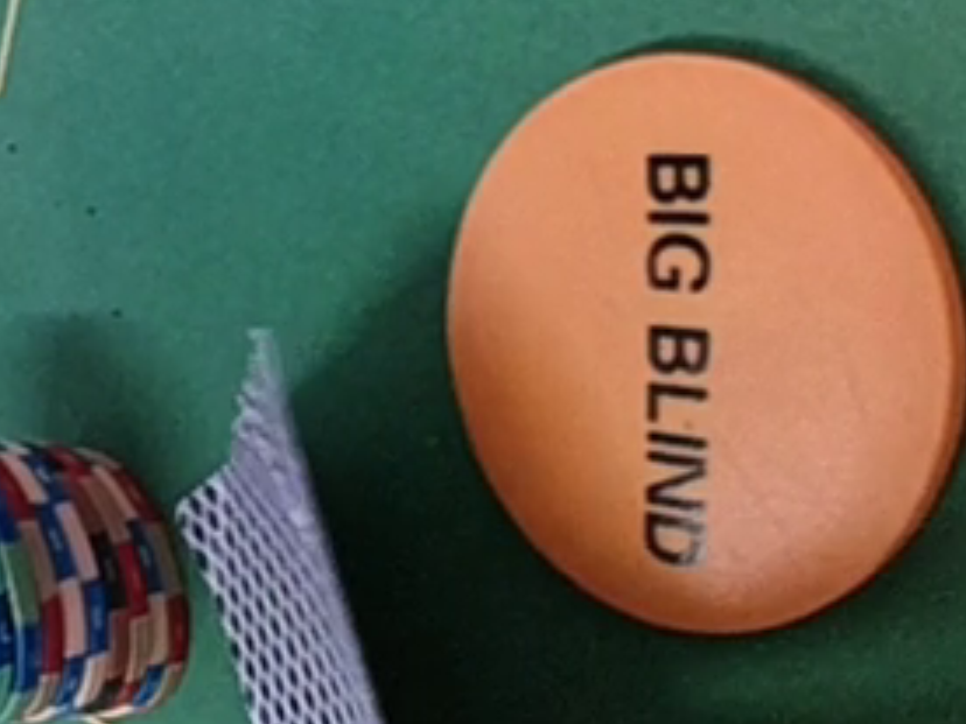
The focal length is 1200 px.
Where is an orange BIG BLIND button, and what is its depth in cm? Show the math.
Pixel: (708, 330)
Endpoints: (577, 81), (836, 597)
Size in pixels = √((836 − 577)² + (597 − 81)²) = 577 px
True size ≈ 4.7 cm
Distance = focal length × true size ÷ size in pixels = 1200 × 4.7 ÷ 577 = 9.8 cm
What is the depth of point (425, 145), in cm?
11.6
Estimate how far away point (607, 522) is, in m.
0.102
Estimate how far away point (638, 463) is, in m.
0.099
